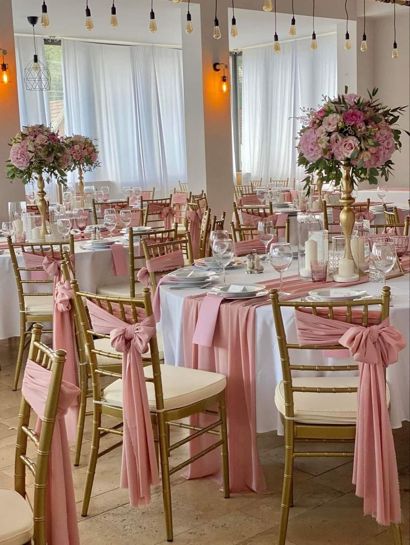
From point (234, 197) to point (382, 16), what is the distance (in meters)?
3.94

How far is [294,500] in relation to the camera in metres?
3.10

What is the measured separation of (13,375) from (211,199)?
6155 millimetres

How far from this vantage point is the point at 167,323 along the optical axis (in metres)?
3.42

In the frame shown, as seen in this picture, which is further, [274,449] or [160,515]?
[274,449]

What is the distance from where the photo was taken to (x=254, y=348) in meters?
3.00

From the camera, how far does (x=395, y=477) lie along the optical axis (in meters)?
2.56

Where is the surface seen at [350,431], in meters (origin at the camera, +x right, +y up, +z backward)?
(0.53, -0.58, -2.60)

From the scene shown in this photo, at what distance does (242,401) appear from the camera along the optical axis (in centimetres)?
313

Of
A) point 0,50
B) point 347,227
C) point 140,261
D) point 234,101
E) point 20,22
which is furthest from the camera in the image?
point 234,101

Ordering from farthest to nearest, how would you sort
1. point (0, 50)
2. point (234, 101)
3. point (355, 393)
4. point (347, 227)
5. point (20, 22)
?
point (234, 101) > point (20, 22) > point (0, 50) > point (347, 227) > point (355, 393)

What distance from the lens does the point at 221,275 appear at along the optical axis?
3740 millimetres

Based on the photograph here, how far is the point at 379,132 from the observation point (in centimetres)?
337

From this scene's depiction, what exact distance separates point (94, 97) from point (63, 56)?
948 millimetres

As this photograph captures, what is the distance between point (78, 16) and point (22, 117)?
87.3 inches

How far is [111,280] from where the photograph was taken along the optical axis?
17.9ft

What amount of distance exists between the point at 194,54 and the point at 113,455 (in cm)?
800

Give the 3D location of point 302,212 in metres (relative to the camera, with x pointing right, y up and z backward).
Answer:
(1.03, 0.64, -7.53)

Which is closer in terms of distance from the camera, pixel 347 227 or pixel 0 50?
pixel 347 227

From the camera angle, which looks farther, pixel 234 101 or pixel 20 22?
pixel 234 101

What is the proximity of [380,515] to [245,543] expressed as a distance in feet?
1.83

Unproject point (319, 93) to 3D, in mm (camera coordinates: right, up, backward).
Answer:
(2248, 3517, -13930)

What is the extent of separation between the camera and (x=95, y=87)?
1352cm
